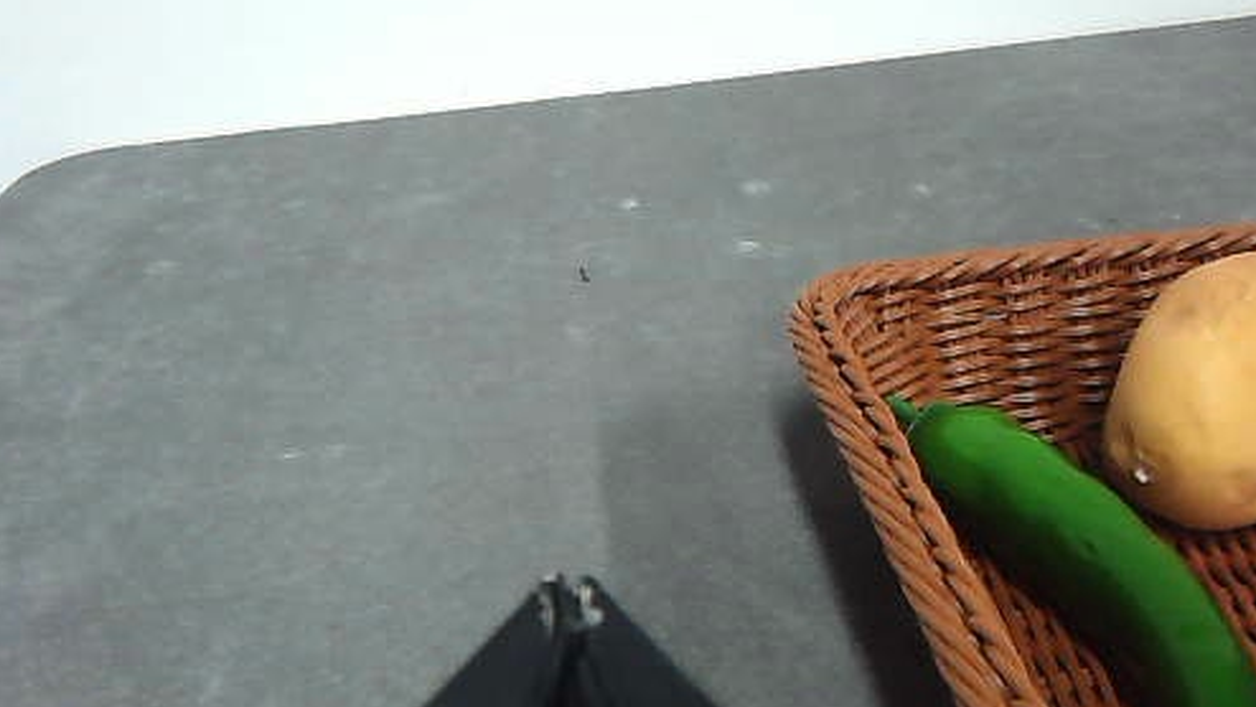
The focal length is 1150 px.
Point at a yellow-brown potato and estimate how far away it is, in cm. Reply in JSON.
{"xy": [1249, 390], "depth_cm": 27.9}
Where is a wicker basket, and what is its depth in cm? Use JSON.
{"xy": [880, 509], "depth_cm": 26.5}
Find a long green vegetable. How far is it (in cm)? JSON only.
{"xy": [1122, 596], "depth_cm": 25.9}
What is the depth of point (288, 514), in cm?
38.1
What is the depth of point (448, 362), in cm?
46.1
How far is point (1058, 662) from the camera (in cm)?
27.6
